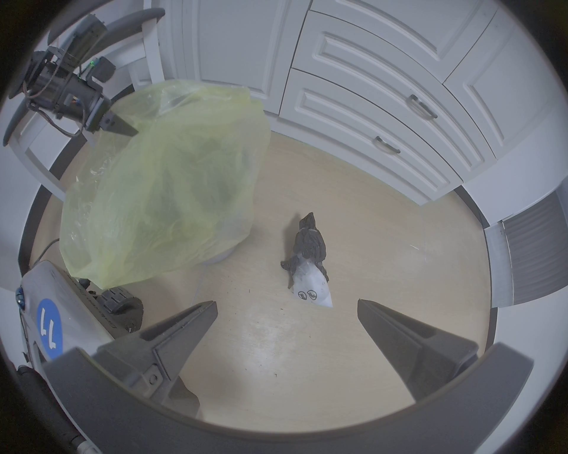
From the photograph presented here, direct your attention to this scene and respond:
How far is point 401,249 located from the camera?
1.658 ft

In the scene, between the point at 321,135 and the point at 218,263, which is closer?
the point at 218,263

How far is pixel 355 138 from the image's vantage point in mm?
475

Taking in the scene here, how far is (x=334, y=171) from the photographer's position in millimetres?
556

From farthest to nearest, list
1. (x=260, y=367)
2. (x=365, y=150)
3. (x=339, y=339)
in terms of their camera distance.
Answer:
(x=365, y=150)
(x=339, y=339)
(x=260, y=367)

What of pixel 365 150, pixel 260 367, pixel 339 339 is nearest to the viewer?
pixel 260 367

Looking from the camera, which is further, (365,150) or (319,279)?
(365,150)

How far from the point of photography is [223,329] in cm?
30.5

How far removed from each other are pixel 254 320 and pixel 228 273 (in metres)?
0.13

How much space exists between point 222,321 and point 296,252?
24.2 centimetres

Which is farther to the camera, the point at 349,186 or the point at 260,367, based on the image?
the point at 349,186

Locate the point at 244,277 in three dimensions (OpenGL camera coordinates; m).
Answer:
(-0.097, -0.124, -0.361)

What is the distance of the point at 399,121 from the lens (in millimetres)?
355

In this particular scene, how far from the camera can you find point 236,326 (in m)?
0.32

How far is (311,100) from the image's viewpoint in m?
0.40

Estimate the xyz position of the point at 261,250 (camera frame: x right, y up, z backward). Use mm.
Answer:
(-57, -59, -395)

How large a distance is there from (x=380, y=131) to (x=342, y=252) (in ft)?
1.41

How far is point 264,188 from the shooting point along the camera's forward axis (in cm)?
46.1

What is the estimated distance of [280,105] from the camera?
0.45 meters

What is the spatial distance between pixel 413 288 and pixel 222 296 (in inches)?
26.09

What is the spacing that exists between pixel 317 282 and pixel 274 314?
0.14 meters

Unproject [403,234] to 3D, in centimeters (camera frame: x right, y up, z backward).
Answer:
(49.0, -2.9, -53.5)

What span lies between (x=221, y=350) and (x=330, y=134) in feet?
2.42
